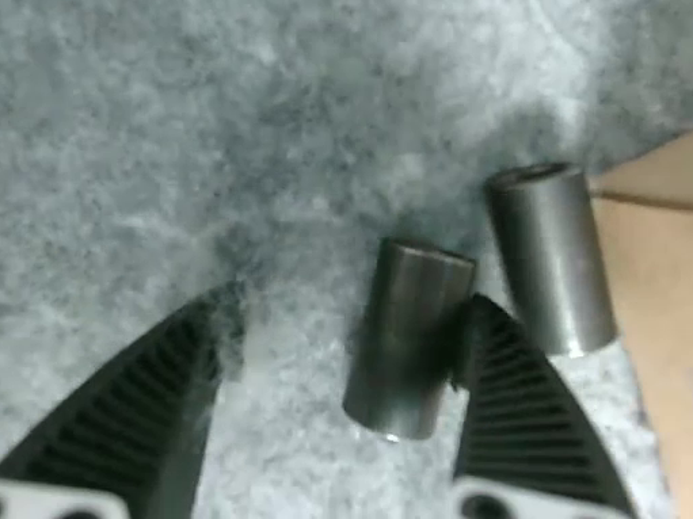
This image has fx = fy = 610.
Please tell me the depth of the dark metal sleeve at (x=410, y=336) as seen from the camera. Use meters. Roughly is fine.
0.12 m

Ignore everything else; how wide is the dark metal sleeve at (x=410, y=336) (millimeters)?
18 mm

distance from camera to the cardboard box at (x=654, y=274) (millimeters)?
117 mm

